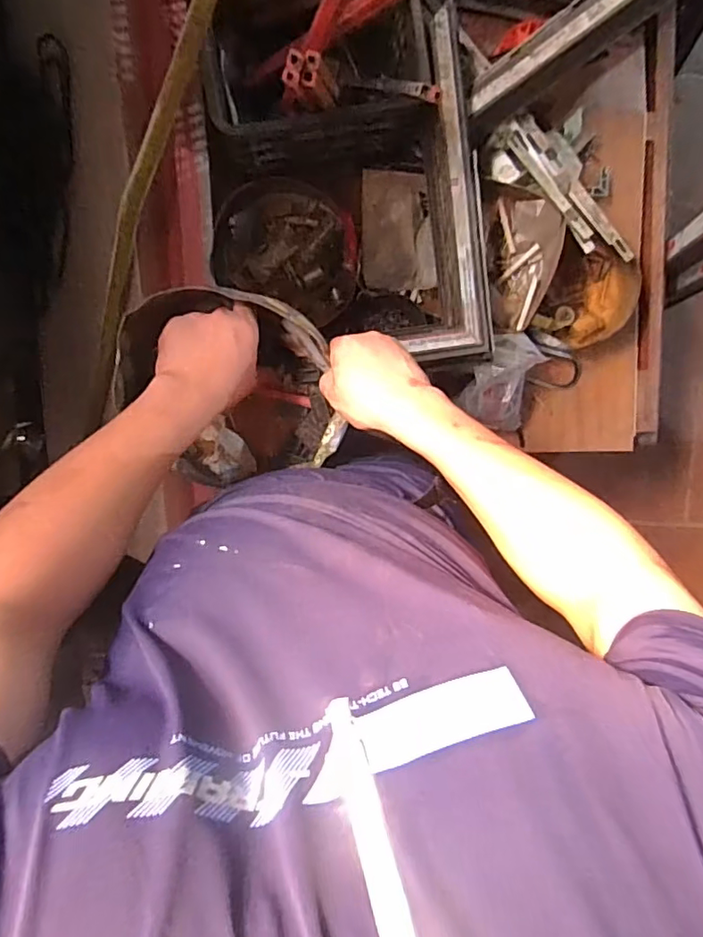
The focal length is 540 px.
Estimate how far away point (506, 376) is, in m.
0.888
